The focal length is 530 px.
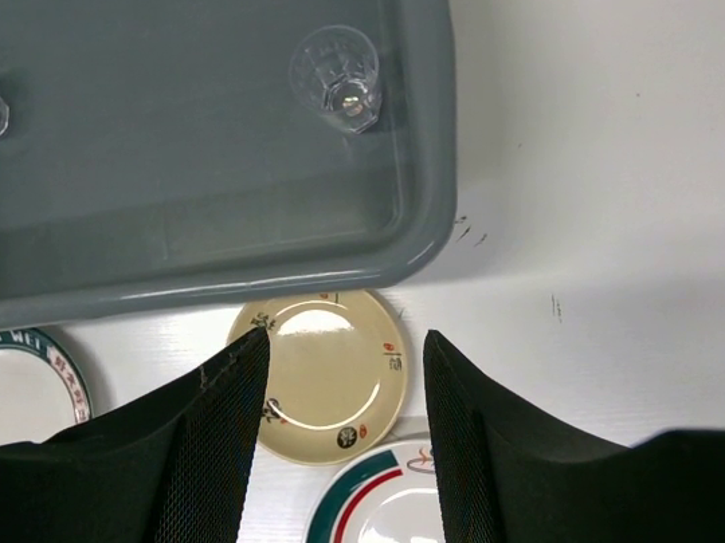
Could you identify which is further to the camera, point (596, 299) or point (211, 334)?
point (211, 334)

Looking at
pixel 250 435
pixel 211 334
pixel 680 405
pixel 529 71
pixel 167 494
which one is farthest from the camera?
pixel 211 334

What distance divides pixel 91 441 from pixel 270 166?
0.393m

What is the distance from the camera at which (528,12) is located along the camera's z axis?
41.3 cm

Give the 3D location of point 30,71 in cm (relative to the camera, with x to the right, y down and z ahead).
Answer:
(-31.7, -19.1, 49.9)

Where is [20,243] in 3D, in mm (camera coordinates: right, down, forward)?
(-321, -26, 491)

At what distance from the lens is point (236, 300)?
1.004 feet

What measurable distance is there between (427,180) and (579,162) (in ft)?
0.601

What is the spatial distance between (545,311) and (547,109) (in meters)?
0.157

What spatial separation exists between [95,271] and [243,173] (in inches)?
6.44

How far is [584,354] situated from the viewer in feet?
1.291

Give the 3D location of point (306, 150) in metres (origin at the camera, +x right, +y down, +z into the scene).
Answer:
(-0.046, -0.100, 0.439)

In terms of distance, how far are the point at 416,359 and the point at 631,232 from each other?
0.189 m

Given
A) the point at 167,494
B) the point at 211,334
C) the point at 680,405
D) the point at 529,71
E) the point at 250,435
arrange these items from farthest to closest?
the point at 211,334, the point at 529,71, the point at 680,405, the point at 250,435, the point at 167,494

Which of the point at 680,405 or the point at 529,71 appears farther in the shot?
the point at 529,71

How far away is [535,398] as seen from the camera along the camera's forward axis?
399mm

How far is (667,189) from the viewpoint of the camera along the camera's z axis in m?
0.387

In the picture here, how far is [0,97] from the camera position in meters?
0.503

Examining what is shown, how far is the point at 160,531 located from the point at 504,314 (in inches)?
14.22

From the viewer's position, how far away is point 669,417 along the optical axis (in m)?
0.380

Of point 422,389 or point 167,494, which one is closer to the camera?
point 167,494

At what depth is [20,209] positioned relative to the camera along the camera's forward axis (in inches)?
19.41

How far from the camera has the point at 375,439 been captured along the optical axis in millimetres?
407
